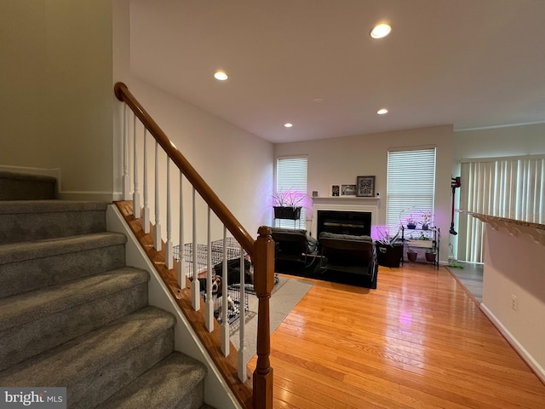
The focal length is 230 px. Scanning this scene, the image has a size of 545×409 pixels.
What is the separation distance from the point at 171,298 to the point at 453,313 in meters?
3.11

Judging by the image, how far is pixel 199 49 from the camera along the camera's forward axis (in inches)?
91.7

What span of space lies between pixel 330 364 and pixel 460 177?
5025mm

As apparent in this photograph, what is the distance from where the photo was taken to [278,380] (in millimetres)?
1686

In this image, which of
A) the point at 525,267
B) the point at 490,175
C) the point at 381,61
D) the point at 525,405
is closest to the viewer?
the point at 525,405

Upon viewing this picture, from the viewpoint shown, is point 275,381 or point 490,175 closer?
point 275,381

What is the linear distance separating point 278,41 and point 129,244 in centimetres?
218

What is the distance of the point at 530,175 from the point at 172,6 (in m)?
6.33

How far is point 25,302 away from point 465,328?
135 inches

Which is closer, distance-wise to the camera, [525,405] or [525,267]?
[525,405]

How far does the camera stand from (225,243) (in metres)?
1.23

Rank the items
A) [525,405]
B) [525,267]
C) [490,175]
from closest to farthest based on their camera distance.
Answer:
[525,405]
[525,267]
[490,175]

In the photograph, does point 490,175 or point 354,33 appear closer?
point 354,33

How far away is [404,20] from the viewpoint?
6.21 ft

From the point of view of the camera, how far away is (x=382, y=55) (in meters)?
2.37

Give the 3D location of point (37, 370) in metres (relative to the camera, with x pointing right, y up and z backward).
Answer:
(-0.88, -0.62, -0.85)

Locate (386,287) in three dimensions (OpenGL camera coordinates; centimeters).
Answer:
(170, -124, -340)

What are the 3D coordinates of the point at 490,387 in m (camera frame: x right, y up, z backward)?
(1.57, -1.31, -1.63)

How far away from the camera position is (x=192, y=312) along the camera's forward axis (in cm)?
130

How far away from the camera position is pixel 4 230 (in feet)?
3.88

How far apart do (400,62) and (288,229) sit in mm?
2681

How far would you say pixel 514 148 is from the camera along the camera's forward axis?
4559 mm

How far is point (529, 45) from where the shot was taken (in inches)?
85.3
